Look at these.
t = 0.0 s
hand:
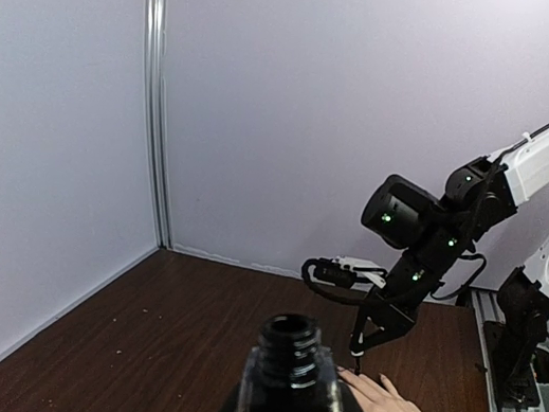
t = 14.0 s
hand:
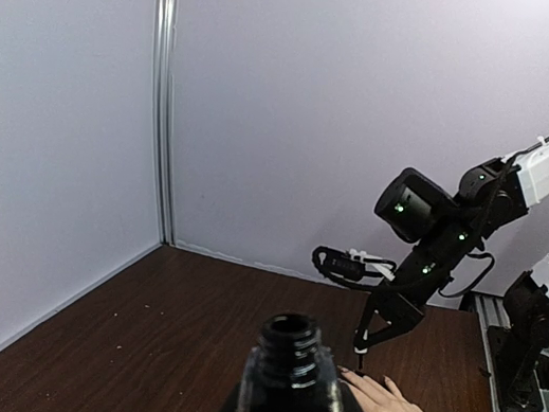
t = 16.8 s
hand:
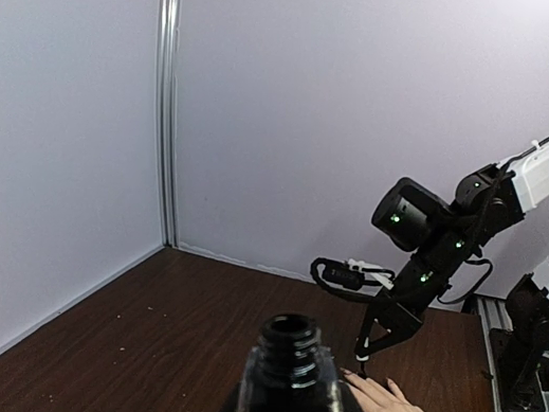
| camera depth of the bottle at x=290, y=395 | 6.1 cm |
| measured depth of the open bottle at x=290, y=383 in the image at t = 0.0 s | 6.3 cm |
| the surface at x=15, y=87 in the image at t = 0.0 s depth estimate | 45.2 cm |
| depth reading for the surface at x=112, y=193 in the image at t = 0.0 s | 71.7 cm |
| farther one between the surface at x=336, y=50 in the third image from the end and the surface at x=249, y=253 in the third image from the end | the surface at x=249, y=253 in the third image from the end |
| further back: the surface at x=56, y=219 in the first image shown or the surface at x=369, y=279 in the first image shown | the surface at x=56, y=219 in the first image shown |
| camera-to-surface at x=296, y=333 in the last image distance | 6.5 cm |
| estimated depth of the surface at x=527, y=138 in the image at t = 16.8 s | 53.6 cm |
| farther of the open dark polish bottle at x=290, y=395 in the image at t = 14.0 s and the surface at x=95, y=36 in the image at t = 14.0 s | the surface at x=95, y=36 in the image at t = 14.0 s |
